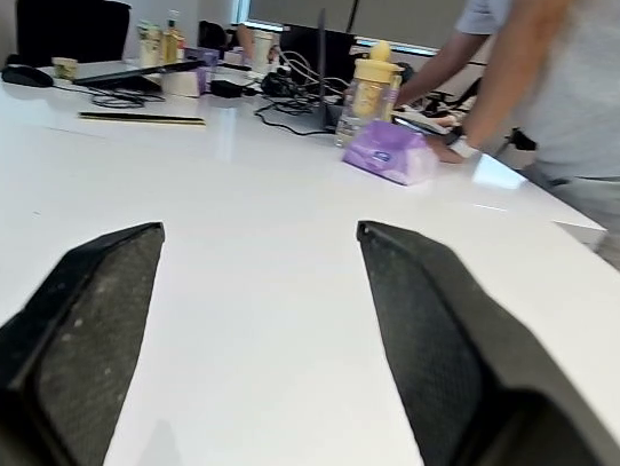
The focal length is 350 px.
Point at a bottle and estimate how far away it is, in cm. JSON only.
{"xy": [372, 94], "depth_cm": 57.9}
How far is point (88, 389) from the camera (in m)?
0.063
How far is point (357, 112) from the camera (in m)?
0.596
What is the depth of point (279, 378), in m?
0.177
